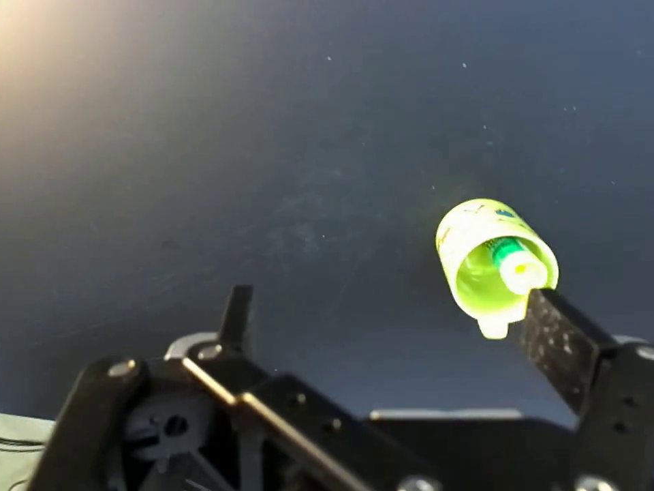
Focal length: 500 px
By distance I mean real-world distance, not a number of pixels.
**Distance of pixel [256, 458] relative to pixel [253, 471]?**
Approx. 0.3 centimetres

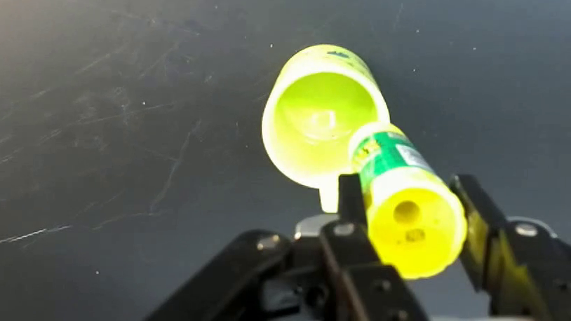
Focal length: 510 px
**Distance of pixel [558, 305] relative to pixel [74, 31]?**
Approx. 42.2 centimetres

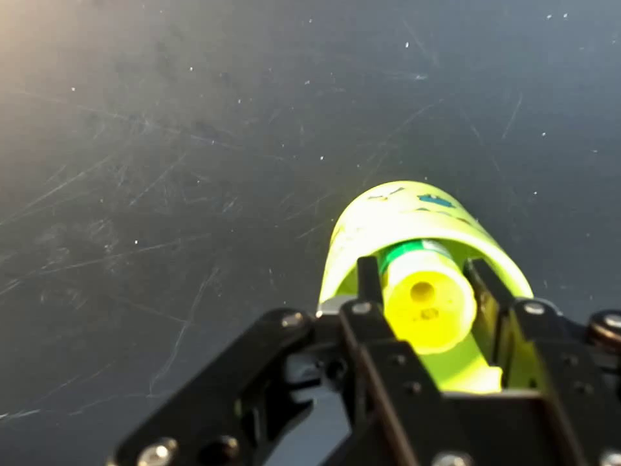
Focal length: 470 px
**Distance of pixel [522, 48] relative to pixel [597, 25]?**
Approx. 3.6 centimetres

